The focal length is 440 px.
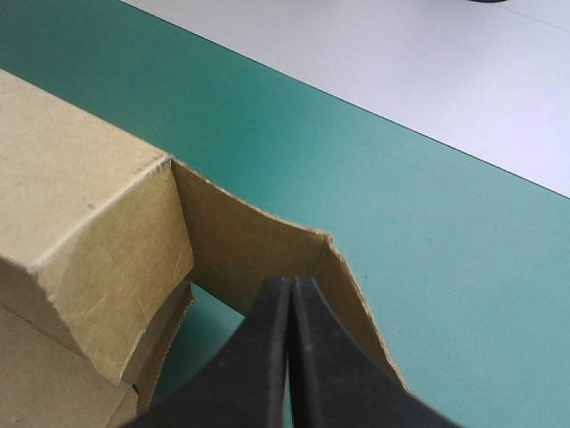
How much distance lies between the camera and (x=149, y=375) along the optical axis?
36.8 centimetres

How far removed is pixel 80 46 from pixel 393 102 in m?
0.444

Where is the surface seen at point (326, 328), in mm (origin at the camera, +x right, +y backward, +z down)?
(9, -91, 28)

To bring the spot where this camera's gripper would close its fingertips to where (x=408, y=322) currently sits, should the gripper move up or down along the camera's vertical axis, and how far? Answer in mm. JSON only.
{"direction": "down", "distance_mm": 99}

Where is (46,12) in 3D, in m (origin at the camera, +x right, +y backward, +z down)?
(-0.350, -0.654, -0.266)

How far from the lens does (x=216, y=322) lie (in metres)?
0.437

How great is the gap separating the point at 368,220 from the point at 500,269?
15.1cm

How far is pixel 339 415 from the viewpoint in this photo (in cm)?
6.2

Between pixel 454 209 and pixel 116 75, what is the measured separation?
47.0cm

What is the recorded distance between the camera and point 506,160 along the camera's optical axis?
570 millimetres

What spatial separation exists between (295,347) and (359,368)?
0.88 inches

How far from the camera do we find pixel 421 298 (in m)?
0.465

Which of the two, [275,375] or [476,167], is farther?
[476,167]

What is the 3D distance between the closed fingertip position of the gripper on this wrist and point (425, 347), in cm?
36.7

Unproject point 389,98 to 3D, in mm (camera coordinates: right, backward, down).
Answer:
(147, -614, -132)

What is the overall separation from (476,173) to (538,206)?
0.260 ft

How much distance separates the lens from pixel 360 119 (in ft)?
1.936

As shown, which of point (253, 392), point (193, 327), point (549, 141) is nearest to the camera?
point (253, 392)

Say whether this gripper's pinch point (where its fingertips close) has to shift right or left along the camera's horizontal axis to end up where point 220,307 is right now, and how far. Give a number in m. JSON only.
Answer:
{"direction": "left", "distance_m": 0.066}

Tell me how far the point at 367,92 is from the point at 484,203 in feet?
0.705

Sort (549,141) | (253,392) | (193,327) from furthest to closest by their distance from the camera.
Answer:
(549,141) → (193,327) → (253,392)

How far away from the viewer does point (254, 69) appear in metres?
0.625

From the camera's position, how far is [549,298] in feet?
1.563

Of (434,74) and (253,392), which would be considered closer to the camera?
(253,392)

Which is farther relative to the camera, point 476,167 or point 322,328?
point 476,167

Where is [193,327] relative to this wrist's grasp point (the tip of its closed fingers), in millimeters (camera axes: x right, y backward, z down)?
(-89, -309, 99)

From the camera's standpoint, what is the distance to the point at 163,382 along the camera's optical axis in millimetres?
404
